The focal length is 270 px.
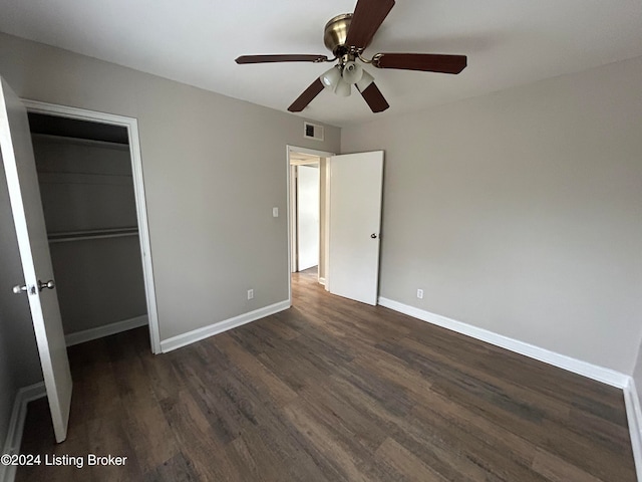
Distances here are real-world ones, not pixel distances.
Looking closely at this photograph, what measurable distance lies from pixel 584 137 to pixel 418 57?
5.58 feet

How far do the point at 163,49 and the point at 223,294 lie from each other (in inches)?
83.7

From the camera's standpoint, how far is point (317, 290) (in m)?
4.16

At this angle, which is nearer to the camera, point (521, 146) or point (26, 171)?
point (26, 171)

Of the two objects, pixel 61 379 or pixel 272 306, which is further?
pixel 272 306

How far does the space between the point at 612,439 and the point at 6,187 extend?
4.12 metres

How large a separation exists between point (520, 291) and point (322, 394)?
6.61 ft

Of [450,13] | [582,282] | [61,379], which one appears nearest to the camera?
[450,13]

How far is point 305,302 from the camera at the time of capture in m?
3.67

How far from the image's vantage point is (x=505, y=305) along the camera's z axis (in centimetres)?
259

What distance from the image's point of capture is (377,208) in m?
3.38

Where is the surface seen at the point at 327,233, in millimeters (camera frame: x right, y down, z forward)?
(97, -112, 4008)

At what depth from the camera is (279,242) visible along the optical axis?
10.7 ft

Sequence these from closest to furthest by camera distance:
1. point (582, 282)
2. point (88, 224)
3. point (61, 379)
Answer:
point (61, 379)
point (582, 282)
point (88, 224)

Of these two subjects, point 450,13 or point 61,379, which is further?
point 61,379

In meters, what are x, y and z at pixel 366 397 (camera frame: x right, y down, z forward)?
(0.34, 1.15, 1.97)

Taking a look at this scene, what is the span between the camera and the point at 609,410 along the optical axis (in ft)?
6.15

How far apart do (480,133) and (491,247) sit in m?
1.11

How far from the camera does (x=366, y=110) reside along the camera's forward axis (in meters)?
3.00

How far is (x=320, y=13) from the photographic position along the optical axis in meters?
1.44

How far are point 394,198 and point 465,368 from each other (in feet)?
6.39

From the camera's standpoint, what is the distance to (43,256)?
1.68 m

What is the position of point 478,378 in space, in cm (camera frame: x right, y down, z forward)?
(129, 112, 219)
